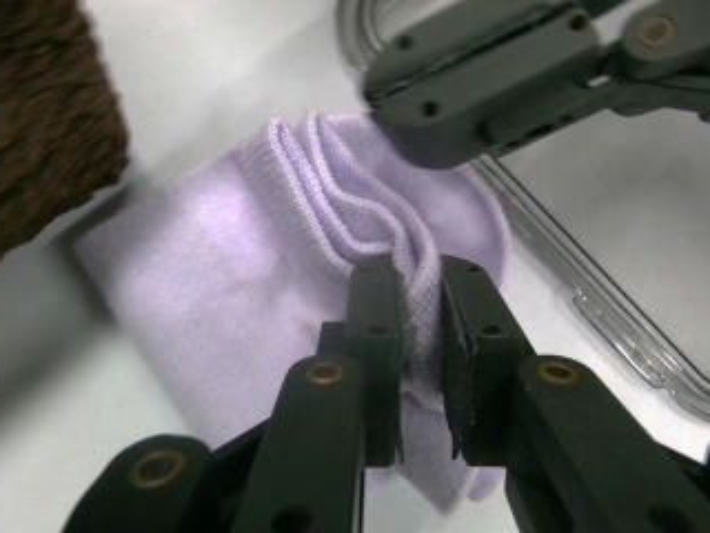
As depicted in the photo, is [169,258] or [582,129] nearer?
[169,258]

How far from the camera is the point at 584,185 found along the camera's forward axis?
0.545 ft

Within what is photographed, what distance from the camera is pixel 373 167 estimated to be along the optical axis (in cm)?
10.5

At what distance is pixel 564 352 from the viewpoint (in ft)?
0.490

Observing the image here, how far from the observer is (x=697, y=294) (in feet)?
0.547

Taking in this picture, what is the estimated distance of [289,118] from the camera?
0.145 metres

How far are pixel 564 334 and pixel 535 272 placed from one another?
2.2 centimetres

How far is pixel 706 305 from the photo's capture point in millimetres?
166

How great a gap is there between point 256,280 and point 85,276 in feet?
0.166

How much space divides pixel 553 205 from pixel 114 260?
0.436 ft

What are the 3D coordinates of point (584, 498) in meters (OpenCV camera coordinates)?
(0.022, 0.023, 0.046)

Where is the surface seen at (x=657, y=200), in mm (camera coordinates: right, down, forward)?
(112, -24, 173)

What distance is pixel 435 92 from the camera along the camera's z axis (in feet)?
0.274

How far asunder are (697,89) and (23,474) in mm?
152

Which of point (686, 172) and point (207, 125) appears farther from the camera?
point (686, 172)

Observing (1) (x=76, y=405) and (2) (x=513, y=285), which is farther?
(2) (x=513, y=285)

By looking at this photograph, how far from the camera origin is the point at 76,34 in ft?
0.265
